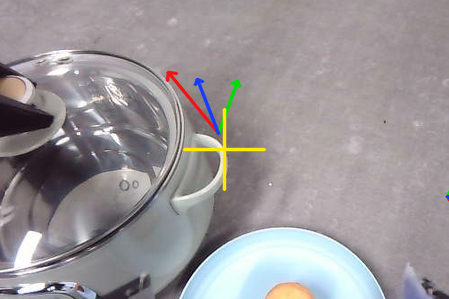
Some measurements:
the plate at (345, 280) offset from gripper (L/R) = right: 6.6 cm
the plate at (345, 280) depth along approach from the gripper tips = 23.0 cm
